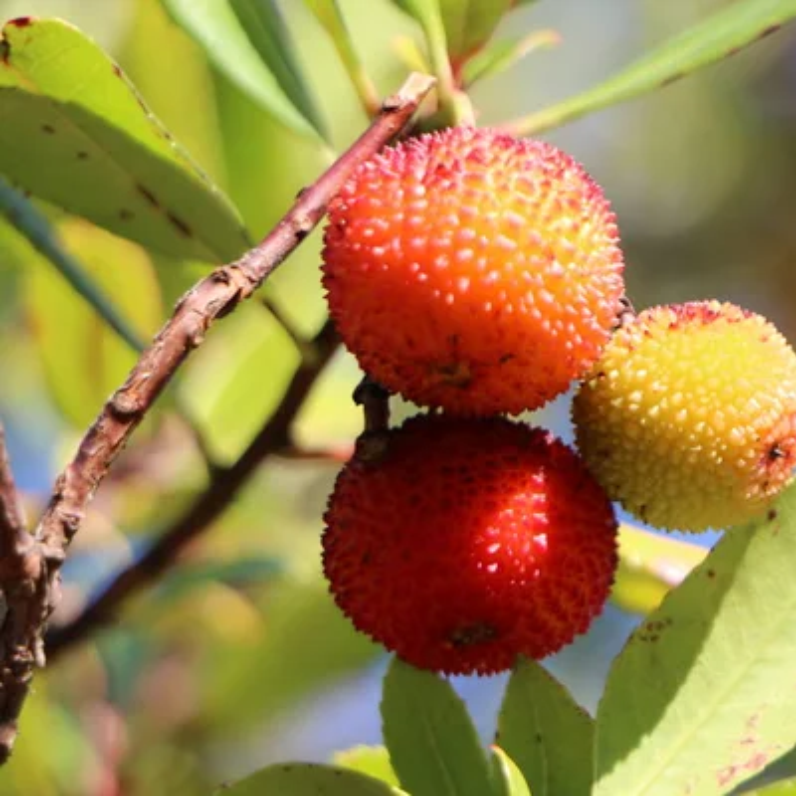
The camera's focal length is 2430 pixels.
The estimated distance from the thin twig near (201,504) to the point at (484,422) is 1.1 inches.
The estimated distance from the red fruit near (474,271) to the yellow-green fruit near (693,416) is 0.8 inches.
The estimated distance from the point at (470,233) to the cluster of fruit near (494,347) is 0.3 inches.
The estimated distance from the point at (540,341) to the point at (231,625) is 3.9 inches.
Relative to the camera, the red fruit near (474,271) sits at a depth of 6.4 inches.
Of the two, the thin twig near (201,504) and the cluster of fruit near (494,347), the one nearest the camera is the cluster of fruit.
